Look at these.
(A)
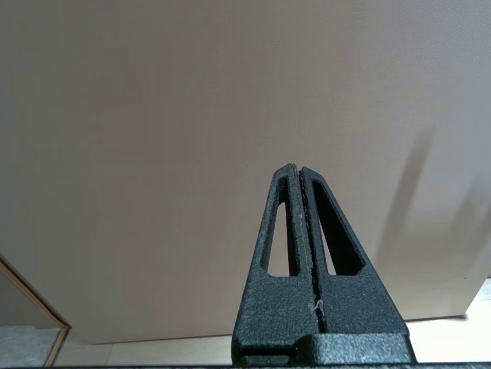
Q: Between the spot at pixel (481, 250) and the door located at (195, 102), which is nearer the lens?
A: the door located at (195, 102)
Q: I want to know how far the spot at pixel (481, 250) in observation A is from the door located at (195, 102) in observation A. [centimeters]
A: around 59.1 centimetres
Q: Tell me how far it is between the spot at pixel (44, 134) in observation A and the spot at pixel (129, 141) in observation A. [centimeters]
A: around 11.2 centimetres
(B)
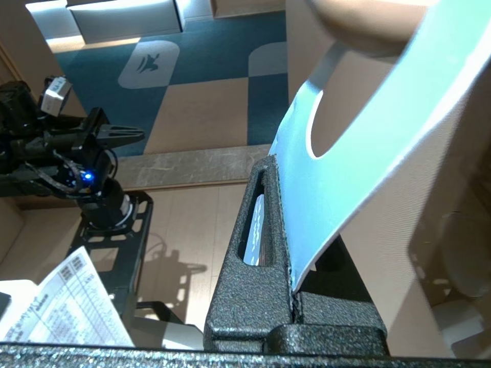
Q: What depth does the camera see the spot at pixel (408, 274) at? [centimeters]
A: around 22.9 centimetres
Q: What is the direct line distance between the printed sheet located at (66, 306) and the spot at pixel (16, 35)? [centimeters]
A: around 108.0 centimetres
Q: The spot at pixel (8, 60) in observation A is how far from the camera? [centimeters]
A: around 40.1 centimetres
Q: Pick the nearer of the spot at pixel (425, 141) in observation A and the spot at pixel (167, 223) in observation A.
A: the spot at pixel (425, 141) in observation A
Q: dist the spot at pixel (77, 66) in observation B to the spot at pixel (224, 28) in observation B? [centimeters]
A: around 127.5 centimetres
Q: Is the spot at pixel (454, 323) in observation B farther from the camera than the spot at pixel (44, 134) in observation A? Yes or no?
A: no
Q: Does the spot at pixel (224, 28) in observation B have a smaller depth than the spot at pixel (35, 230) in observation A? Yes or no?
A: no
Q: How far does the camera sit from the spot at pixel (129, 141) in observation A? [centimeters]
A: around 46.4 centimetres
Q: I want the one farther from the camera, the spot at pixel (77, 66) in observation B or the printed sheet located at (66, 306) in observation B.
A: the spot at pixel (77, 66) in observation B
